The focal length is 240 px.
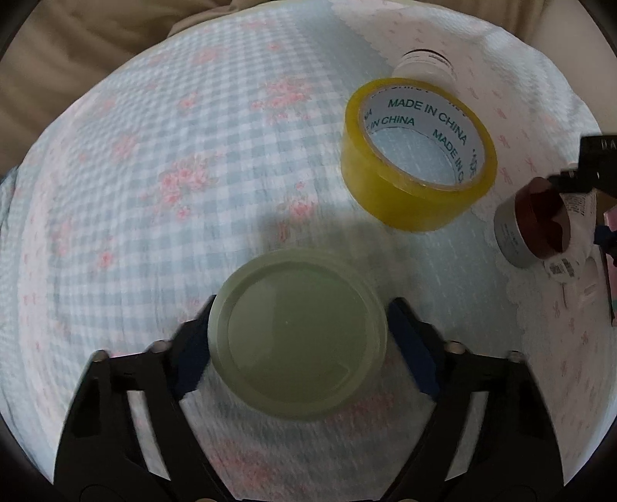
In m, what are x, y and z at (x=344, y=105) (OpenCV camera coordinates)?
(0.029, -0.107, 0.168)

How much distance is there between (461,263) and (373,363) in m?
0.091

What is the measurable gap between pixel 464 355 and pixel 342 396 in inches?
1.92

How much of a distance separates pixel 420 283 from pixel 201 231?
138 millimetres

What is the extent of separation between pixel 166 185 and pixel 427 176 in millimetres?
191

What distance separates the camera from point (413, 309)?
121 millimetres

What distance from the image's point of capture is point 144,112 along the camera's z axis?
0.635 feet

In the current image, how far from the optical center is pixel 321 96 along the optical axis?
172 millimetres

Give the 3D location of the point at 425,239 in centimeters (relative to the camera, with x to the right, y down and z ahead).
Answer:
(7.2, 0.0, 13.3)

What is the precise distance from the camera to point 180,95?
19.3 centimetres

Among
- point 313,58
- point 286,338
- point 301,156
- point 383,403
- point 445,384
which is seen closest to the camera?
point 445,384

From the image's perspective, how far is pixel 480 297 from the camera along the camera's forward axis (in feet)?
0.388

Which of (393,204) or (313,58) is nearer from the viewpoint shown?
(393,204)

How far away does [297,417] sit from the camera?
0.071 m

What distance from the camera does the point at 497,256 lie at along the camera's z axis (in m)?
0.125

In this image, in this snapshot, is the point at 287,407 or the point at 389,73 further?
the point at 389,73

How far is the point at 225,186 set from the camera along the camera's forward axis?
151mm

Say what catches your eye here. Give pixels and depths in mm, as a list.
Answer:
- checked floral cloth (154,173): 161 mm
- pale green round lid (297,340): 84 mm
